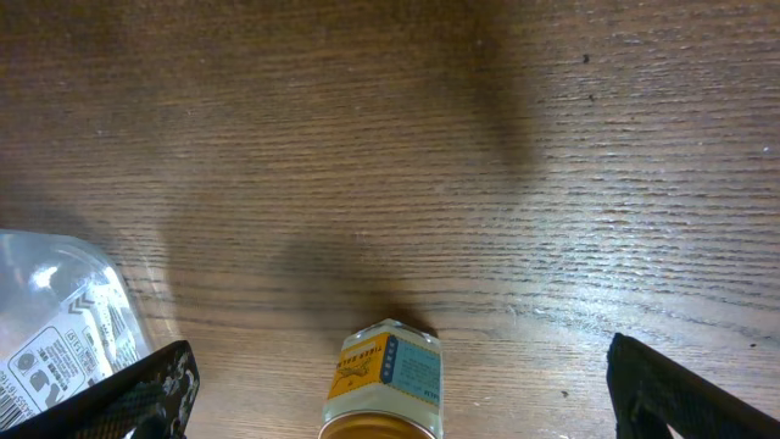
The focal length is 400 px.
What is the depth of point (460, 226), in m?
0.133
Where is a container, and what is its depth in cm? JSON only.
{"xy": [383, 404], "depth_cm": 12.1}
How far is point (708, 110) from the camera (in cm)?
10.5
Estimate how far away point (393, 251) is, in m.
0.141
